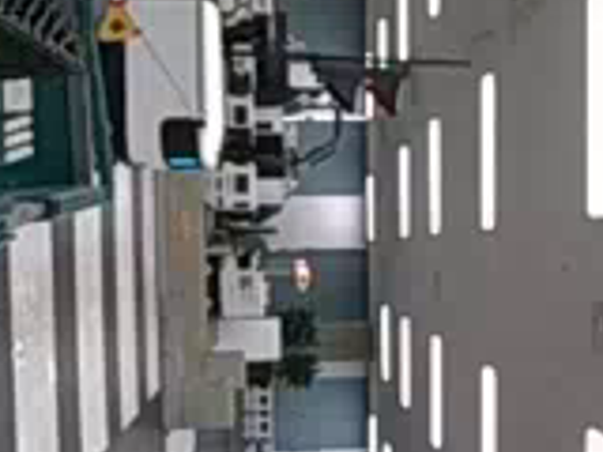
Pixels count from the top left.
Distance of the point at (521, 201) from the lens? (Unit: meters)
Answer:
5.77
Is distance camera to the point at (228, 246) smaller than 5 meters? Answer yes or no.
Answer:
No.
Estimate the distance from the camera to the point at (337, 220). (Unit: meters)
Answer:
11.81
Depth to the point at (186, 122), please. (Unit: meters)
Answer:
3.74
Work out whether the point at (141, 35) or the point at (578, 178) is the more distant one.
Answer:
point at (578, 178)
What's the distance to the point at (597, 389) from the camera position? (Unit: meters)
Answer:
4.26
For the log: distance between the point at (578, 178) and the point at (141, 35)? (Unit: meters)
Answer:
2.52
